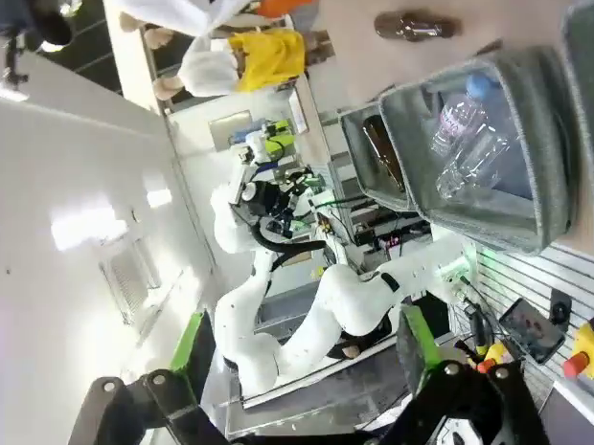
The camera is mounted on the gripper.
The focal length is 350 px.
Is the separation between the surface at [223, 104] and the camera under 3 m? Answer yes or no.
Answer:
no
Along the viewing direction, how far away is the surface at [100, 238], in meters?
Answer:
2.50 m
Measured from the camera, is the surface at [528, 186] farther than the surface at [77, 57]? Answer yes or no.
Answer:
no
camera distance: the surface at [559, 223] less than the surface at [41, 209]? Answer yes or no.
Answer:
yes
i need the depth for the surface at [389, 112]
I need it in meters.
Answer:
0.53 m
